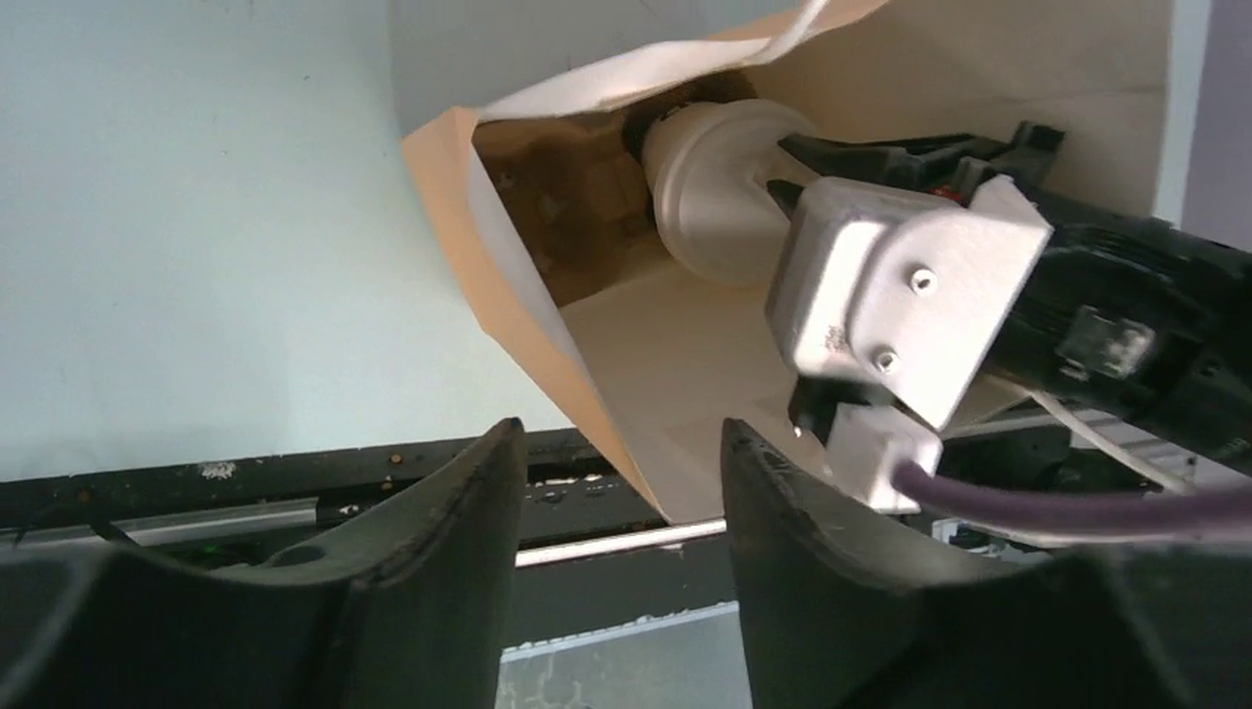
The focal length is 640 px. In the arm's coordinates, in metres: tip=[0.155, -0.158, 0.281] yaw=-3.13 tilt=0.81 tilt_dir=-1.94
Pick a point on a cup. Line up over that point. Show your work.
Cup: at (716, 185)
Going straight down, the gripper lands at: (471, 327)
Error right in the image ≈ 0.099 m
Error up in the image ≈ 0.075 m
Image right, in the arm's axes = (cos(yaw), sin(yaw)) = (cos(-3.13), sin(-3.13)) = (-1.000, -0.012)
Image up, in the arm's axes = (-sin(yaw), cos(yaw)) = (0.012, -1.000)
Move = error right × image right + error up × image up = 0.099 × (-1.000, -0.012) + 0.075 × (0.012, -1.000) = (-0.098, -0.076) m
New position = tip + move = (0.155, -0.158) + (-0.098, -0.076) = (0.057, -0.234) m
Length of the move = √((-0.098)² + (-0.076)²) = 0.124 m
Lined up before the move (within 0.02 m)? 0.124 ≥ 0.02, so no
